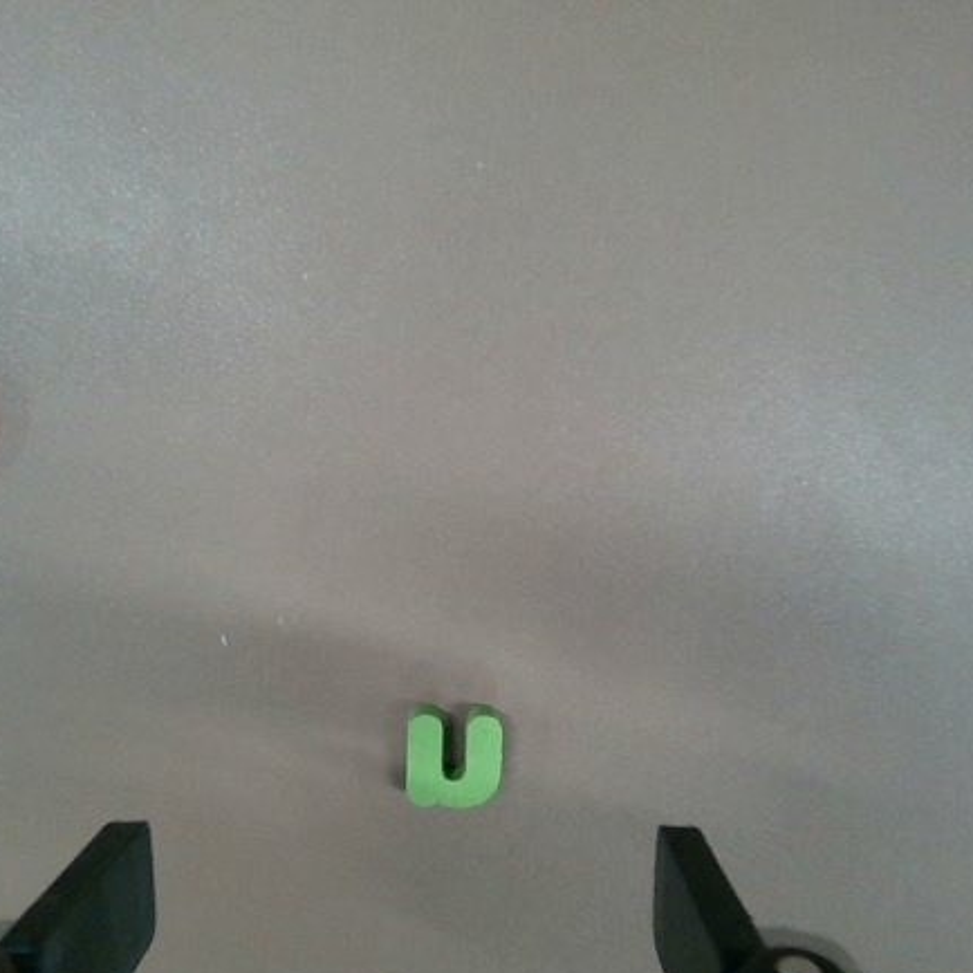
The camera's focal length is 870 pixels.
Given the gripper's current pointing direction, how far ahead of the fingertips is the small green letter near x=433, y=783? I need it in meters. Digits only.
0.051
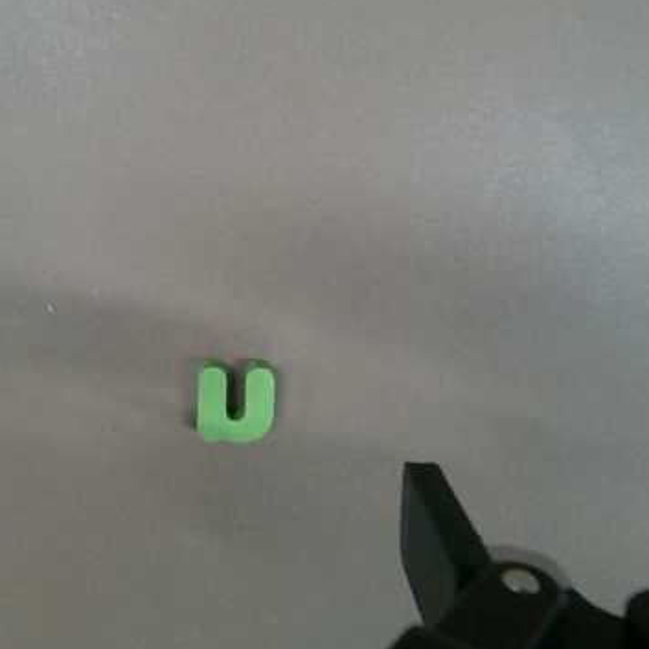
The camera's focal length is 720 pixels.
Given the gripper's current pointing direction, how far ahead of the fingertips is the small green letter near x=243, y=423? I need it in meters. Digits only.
0.055
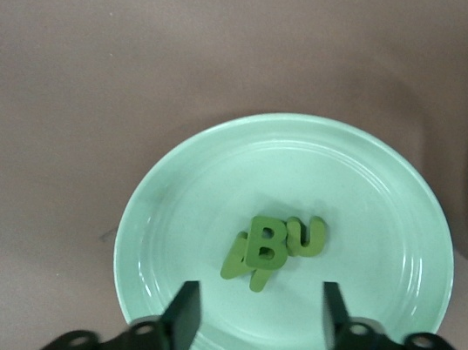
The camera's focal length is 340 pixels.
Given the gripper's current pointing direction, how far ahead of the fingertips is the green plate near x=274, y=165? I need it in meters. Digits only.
0.040
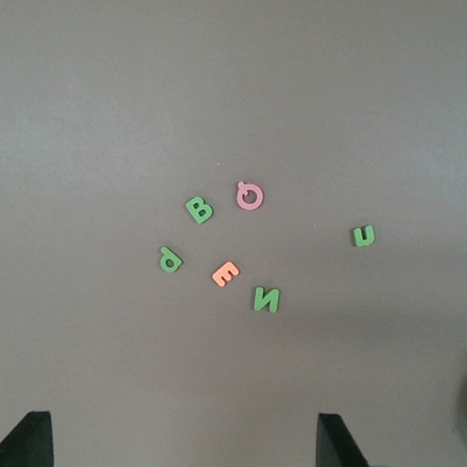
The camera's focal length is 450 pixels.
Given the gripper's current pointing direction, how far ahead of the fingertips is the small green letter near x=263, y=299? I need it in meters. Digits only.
0.431
